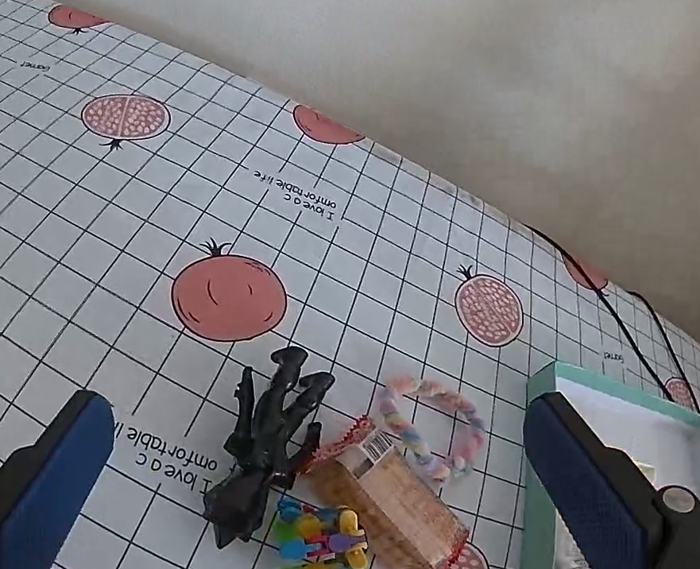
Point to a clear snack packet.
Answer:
(386, 493)

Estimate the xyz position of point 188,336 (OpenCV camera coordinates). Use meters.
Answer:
(-0.091, 0.030, 0.266)

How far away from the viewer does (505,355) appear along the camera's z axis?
353mm

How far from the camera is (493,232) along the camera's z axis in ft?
1.411

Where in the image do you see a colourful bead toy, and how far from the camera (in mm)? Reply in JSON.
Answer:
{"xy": [319, 541], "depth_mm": 195}

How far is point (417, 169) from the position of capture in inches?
17.27

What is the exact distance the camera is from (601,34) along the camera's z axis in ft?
1.210

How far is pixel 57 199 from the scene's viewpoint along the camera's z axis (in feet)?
0.912

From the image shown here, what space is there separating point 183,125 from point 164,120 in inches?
0.69

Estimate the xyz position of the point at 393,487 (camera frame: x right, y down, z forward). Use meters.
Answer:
(0.023, 0.103, 0.233)

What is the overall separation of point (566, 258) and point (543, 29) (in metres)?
0.224

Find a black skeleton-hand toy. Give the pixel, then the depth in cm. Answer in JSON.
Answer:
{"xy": [267, 454], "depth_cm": 21.8}

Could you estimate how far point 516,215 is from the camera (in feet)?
1.761

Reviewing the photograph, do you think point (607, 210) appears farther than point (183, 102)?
Yes

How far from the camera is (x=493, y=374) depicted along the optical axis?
0.338 meters

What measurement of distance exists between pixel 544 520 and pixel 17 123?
46.1 centimetres

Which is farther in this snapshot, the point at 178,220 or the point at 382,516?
the point at 178,220

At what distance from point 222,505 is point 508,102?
43.4cm

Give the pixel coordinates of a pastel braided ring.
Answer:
(430,426)

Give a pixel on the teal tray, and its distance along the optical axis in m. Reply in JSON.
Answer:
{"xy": [620, 402], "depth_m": 0.352}

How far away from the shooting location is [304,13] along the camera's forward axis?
0.435 metres

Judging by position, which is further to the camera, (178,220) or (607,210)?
(607,210)
